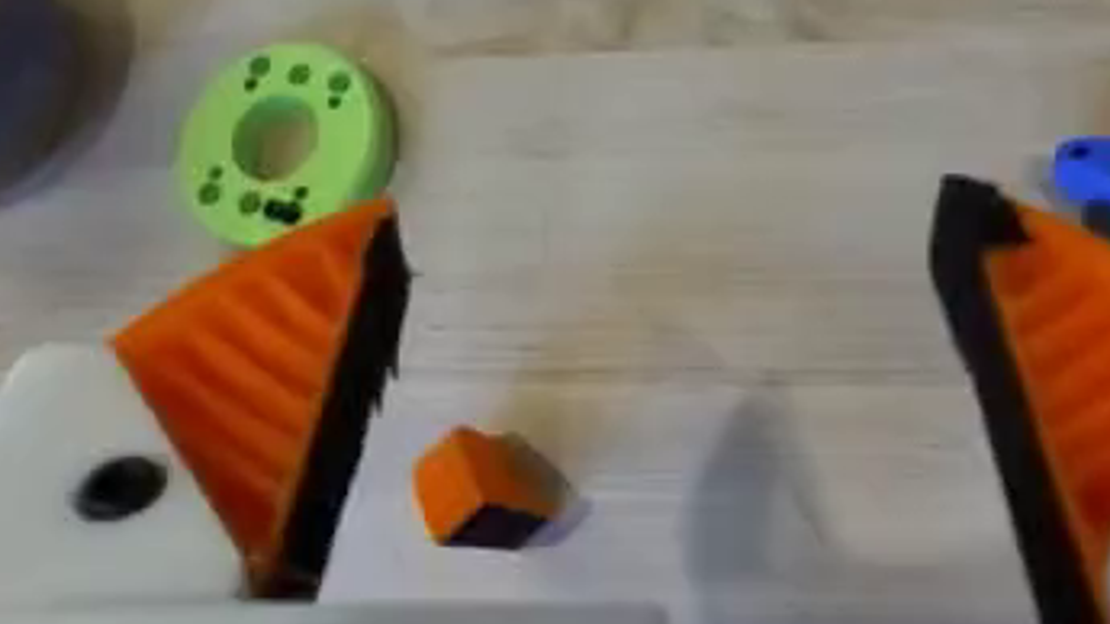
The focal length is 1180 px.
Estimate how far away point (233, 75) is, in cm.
50.7
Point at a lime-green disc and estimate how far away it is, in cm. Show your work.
Position in the image: (291, 120)
Opposite edges: (177, 180), (385, 95)
Apparent span = sqrt((385 - 177)^2 + (180 - 95)^2) = 225 px
Actual span: about 9.5 cm
Distance = focal length * actual span / apparent span = 1180 * 9.5 / 225 = 49.8 cm
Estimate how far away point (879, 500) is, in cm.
42.2
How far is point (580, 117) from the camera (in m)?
0.495
